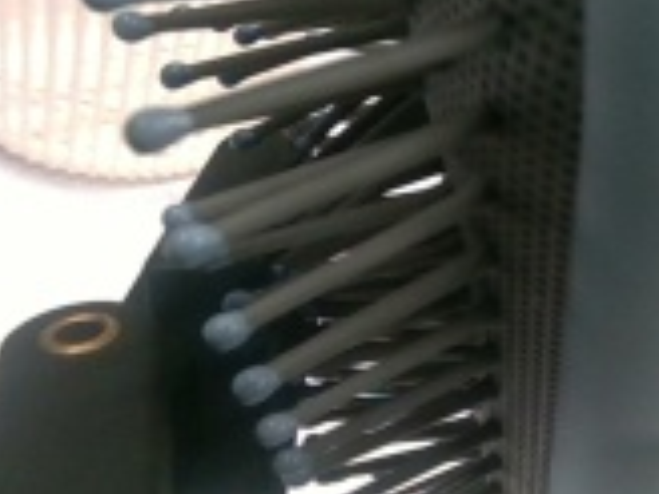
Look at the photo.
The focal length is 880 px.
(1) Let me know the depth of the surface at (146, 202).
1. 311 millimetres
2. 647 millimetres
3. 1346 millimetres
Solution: 1. 311 millimetres
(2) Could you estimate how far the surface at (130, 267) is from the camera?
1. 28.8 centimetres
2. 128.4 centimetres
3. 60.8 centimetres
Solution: 1. 28.8 centimetres
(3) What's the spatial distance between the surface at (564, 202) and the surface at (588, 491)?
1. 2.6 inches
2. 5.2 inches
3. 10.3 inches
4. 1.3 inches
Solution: 4. 1.3 inches
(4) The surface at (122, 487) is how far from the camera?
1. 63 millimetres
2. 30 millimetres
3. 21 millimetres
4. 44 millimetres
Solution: 1. 63 millimetres
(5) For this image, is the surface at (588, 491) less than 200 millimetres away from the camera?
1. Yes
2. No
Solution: 1. Yes
